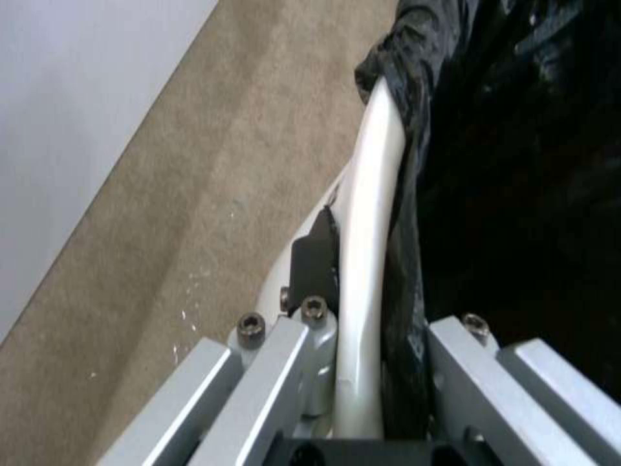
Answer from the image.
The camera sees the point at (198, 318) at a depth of 51.8 centimetres.
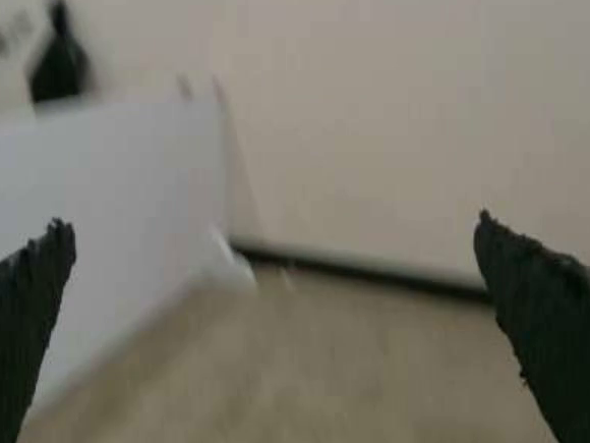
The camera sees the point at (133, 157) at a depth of 107.2 centimetres.
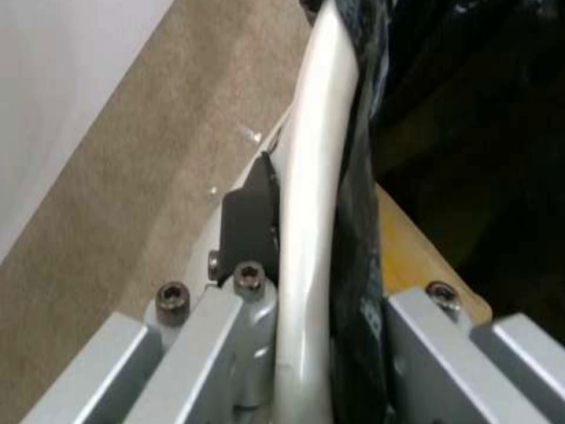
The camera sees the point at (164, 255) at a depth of 56.3 centimetres.
